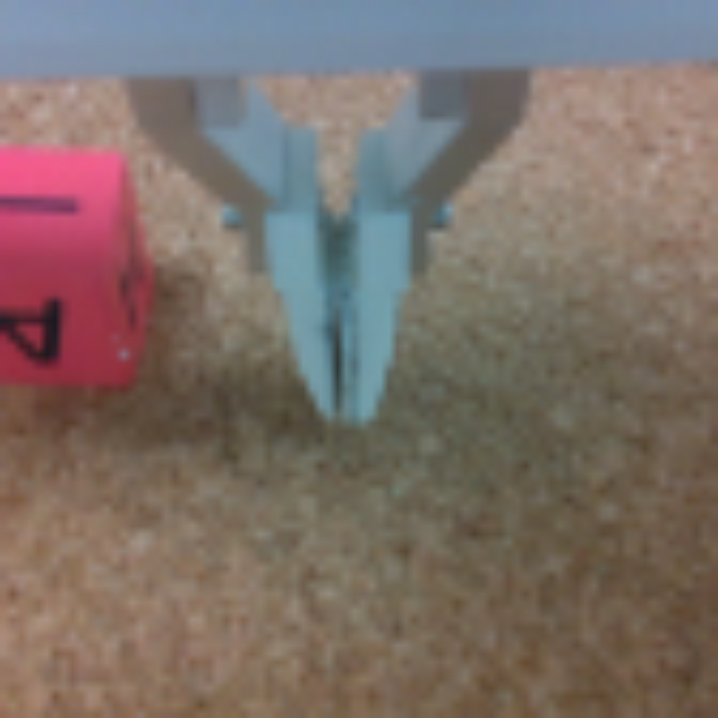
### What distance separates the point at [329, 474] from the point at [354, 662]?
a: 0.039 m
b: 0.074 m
a: 0.039 m

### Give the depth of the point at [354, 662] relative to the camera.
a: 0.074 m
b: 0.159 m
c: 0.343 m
b: 0.159 m

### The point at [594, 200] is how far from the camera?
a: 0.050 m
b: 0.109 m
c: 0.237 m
c: 0.237 m

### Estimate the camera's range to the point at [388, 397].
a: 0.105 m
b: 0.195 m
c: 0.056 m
b: 0.195 m

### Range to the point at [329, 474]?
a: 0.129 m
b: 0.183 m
b: 0.183 m

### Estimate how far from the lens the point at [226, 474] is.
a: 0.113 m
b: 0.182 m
b: 0.182 m

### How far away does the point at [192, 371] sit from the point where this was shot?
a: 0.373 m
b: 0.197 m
b: 0.197 m

